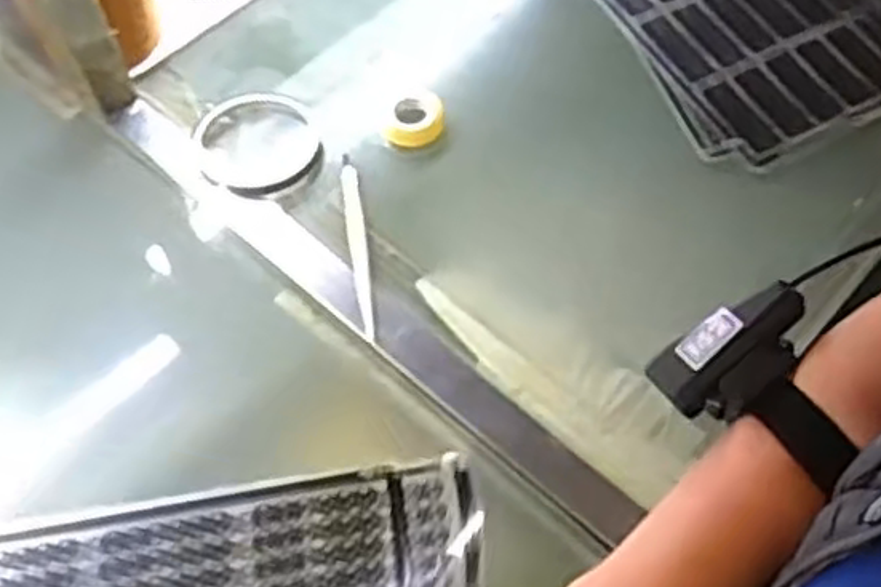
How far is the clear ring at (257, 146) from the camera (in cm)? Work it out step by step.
Edges: (192, 143), (324, 143)
Real size ~ 9.1 cm
Apparent size = 324 - 192 = 132 px
Focal length ~ 1020 px
Depth = focal length * real size / apparent size = 1020 * 9.1 / 132 = 70.3 cm
